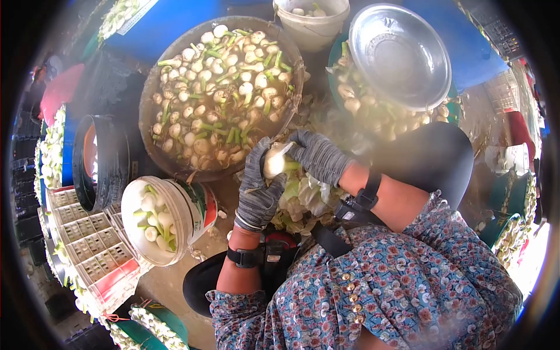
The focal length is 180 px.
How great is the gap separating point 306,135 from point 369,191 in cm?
14.6

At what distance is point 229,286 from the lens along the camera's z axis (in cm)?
27.0

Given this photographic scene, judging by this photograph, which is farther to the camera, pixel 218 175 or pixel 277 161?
pixel 218 175

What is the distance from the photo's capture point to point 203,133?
52.7 cm

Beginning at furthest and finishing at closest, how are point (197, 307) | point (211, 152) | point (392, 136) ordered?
point (211, 152), point (392, 136), point (197, 307)

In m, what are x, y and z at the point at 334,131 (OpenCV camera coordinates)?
(0.189, -0.165, 0.601)

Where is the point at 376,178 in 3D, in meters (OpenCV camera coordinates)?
(0.152, 0.000, 0.257)

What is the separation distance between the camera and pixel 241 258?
0.926ft

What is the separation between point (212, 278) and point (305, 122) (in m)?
0.562

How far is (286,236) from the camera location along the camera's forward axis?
619 millimetres

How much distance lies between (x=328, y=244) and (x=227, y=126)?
0.446 meters

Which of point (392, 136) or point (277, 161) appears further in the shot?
point (392, 136)

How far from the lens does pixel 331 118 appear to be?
1.992 feet

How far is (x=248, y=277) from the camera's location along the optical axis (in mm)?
282

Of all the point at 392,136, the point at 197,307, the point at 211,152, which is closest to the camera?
the point at 197,307

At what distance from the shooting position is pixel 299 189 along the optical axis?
1.575 ft

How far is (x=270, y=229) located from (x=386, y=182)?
1.595 ft

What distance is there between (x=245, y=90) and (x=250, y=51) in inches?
6.09

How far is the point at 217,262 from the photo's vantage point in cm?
36.8

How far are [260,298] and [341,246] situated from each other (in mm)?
183

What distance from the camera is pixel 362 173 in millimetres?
262

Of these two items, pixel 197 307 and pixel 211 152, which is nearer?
pixel 197 307

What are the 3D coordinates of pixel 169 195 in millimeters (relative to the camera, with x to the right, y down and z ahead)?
(-304, 46, 420)
